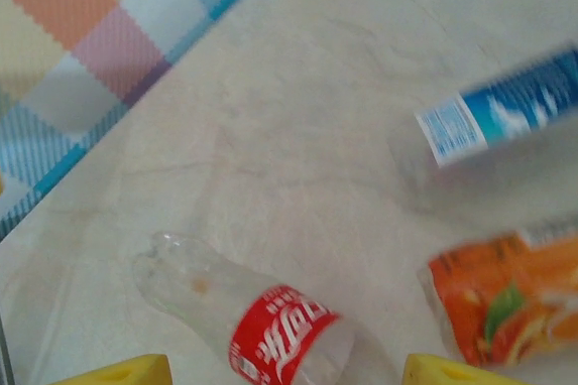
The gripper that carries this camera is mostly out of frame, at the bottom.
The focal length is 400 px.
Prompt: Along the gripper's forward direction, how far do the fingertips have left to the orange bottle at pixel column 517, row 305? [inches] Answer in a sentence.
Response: The along-axis distance from the fingertips to the orange bottle at pixel column 517, row 305 works out to 2.8in.

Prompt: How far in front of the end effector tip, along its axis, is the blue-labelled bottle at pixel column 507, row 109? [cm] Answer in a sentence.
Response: The along-axis distance from the fingertips to the blue-labelled bottle at pixel column 507, row 109 works out to 15.7cm.

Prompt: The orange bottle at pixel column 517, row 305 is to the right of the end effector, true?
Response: Yes.

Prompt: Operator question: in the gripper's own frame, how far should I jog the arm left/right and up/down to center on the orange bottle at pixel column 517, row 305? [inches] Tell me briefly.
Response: The gripper should go 4.0in to the right and 1.3in down.

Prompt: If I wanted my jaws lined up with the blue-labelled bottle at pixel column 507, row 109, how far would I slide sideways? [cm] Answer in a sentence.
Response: The off-center distance of the blue-labelled bottle at pixel column 507, row 109 from the gripper centerline is 12.4cm to the right.

